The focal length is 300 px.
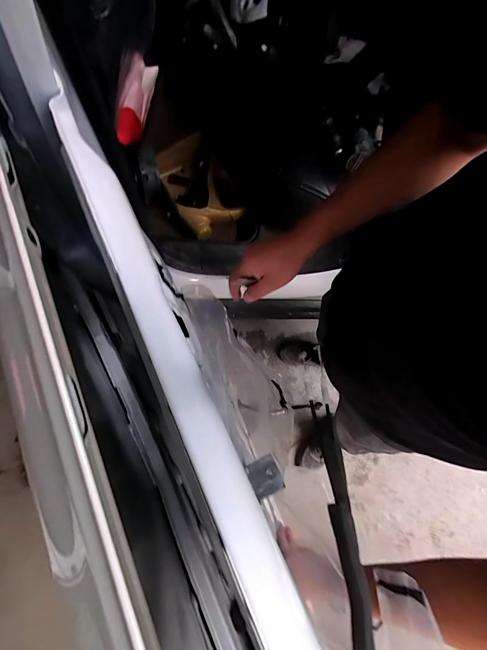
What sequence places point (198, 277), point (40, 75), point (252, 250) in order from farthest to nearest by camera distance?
point (198, 277) > point (252, 250) > point (40, 75)

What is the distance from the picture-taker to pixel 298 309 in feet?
3.25

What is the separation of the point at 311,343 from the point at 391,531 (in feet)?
2.59

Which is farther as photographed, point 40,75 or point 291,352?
point 291,352

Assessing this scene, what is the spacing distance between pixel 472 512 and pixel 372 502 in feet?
1.28

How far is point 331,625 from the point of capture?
338mm

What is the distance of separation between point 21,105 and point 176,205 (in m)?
0.73

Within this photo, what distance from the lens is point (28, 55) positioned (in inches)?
6.83

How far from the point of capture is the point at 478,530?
1.18 meters

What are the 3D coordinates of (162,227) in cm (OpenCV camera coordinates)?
(-24.9, -29.8, 93.4)

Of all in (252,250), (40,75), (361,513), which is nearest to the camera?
(40,75)

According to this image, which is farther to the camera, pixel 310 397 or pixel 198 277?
pixel 310 397

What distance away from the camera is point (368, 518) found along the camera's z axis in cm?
116.5

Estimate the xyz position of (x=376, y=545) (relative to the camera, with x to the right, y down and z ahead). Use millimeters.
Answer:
(523, 865, 1196)

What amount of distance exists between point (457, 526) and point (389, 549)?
28.1 cm

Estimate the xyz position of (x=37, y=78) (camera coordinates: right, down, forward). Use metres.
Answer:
(-0.125, -0.150, 0.185)

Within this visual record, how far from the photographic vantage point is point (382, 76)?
0.79m

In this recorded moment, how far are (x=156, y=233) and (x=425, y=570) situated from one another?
35.50 inches

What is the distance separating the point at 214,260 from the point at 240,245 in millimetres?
90

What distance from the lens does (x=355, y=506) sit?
3.889 feet

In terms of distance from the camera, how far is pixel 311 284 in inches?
36.06

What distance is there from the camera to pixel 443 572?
33.8 centimetres
